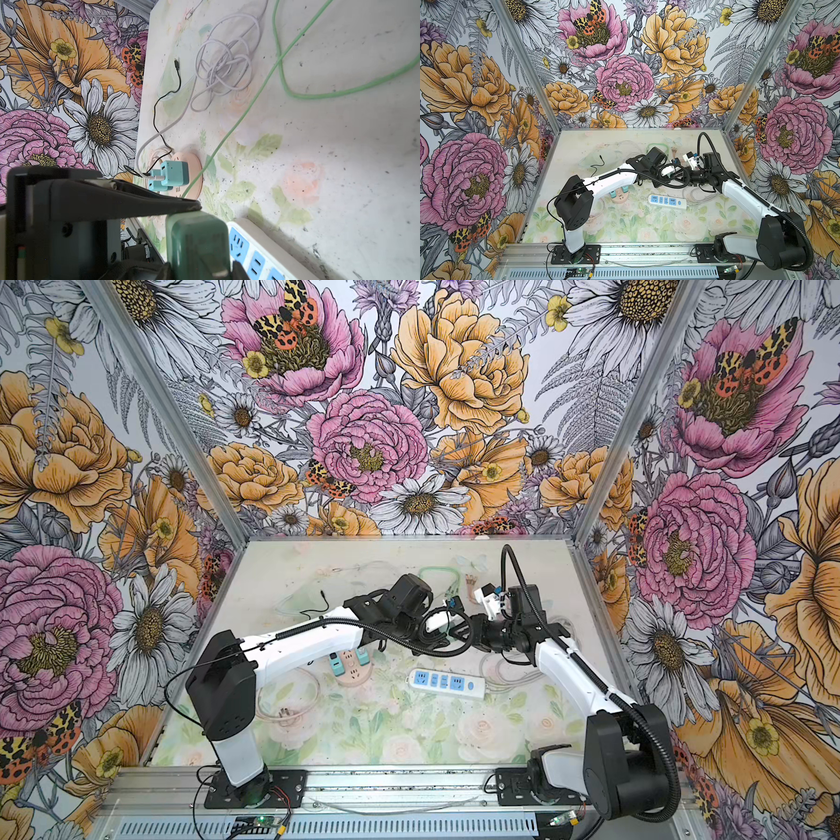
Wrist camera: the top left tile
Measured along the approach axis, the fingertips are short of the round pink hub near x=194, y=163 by 25.4 cm.
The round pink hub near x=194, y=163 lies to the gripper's left.
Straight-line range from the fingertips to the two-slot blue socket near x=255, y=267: 14.7 cm.
